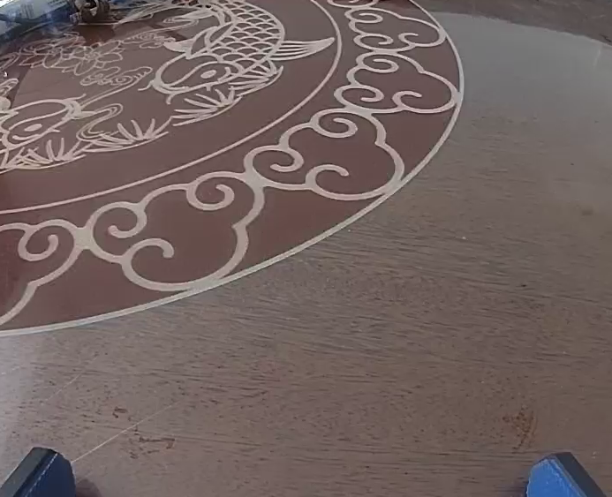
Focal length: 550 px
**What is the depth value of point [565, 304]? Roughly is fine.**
The depth is 0.14 meters.

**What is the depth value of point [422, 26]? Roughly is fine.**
The depth is 0.26 meters.

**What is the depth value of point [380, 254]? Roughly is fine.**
The depth is 0.15 meters.

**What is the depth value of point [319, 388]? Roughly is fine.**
The depth is 0.12 meters.

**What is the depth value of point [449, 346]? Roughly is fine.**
The depth is 0.13 meters.

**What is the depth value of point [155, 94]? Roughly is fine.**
The depth is 0.21 meters.

